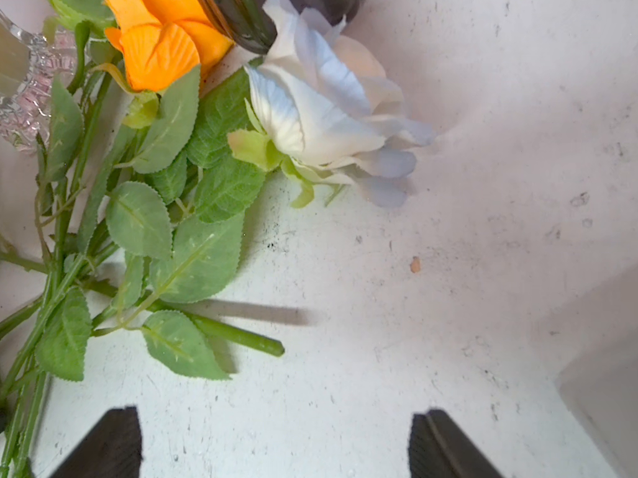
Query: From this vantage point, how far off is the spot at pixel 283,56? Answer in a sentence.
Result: It's roughly 14.4 cm from the lens.
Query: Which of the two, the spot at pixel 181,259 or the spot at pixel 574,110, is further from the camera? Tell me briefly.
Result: The spot at pixel 181,259.
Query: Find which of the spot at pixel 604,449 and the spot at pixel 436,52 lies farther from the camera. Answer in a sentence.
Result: The spot at pixel 436,52 is more distant.
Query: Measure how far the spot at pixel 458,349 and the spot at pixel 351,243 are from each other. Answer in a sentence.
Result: It comes to 6.0 cm.
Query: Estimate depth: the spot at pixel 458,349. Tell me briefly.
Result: About 17.6 cm.
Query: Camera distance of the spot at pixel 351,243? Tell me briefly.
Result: 19.7 cm from the camera.
